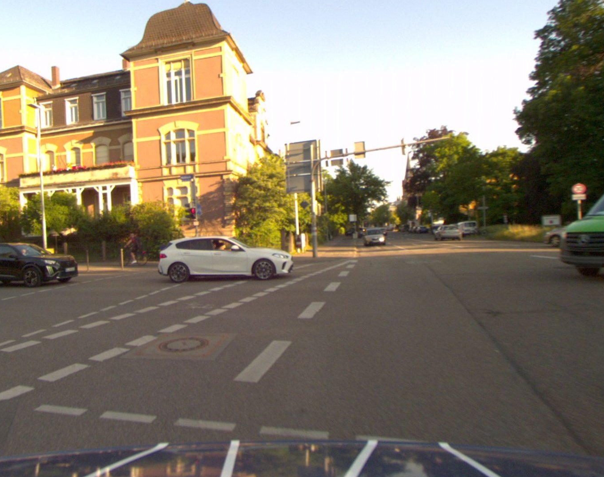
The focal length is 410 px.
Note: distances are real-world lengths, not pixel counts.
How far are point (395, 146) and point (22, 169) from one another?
92.7 feet

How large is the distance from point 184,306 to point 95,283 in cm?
697

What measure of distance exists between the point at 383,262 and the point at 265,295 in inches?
381

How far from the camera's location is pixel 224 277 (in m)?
12.3

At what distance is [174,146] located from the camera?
92.3ft

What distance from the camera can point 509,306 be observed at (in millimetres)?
8387

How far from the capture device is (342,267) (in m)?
17.2

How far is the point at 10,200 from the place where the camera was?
1050 inches

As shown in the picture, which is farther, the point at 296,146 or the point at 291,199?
the point at 291,199

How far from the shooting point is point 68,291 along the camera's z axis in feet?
38.5

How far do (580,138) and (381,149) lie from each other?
2702 centimetres

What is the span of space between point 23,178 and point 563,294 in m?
34.0

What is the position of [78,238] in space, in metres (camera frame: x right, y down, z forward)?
(-17.06, 0.02, 28.27)

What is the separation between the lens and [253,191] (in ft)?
85.4

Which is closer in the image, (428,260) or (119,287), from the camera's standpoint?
(119,287)

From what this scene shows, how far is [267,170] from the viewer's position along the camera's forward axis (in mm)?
28308

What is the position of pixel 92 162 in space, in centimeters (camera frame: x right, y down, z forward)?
(-1700, -613, 3021)

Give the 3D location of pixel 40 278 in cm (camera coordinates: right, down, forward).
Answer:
(-871, 134, 1216)

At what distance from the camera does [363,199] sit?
67959 millimetres

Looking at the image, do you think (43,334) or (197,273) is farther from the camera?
(197,273)

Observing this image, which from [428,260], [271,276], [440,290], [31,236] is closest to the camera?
[440,290]

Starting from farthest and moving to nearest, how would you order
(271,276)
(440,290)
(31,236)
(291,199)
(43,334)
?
(31,236), (291,199), (271,276), (440,290), (43,334)

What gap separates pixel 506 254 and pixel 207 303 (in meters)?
15.0
